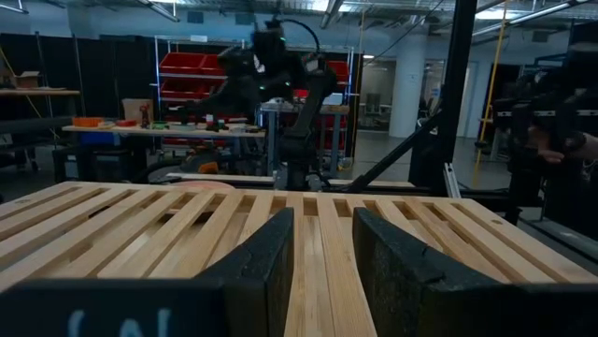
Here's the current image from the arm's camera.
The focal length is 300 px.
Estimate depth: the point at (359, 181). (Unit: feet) 2.6
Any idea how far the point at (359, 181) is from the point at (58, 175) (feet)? 11.1
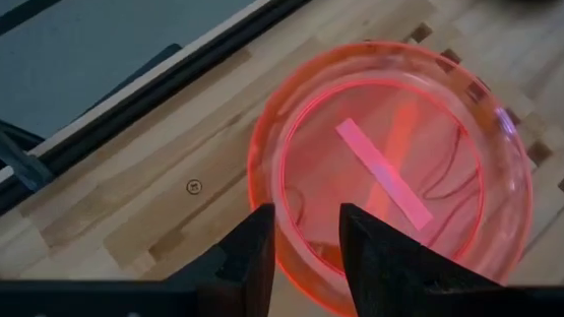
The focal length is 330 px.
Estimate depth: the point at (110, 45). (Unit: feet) 4.0
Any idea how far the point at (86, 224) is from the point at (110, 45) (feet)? 3.7
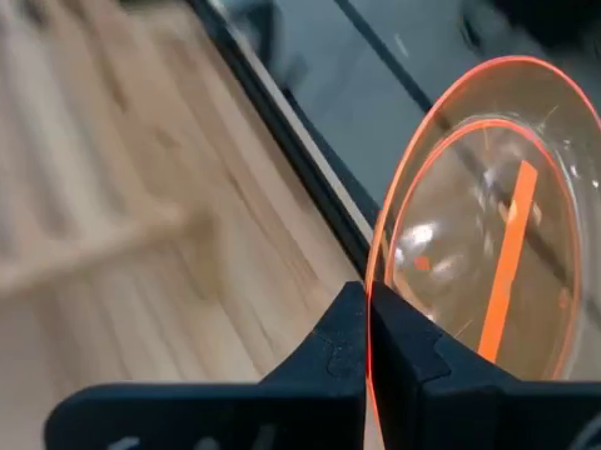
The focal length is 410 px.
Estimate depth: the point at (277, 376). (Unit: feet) 0.2
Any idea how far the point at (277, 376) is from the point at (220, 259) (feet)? 1.1
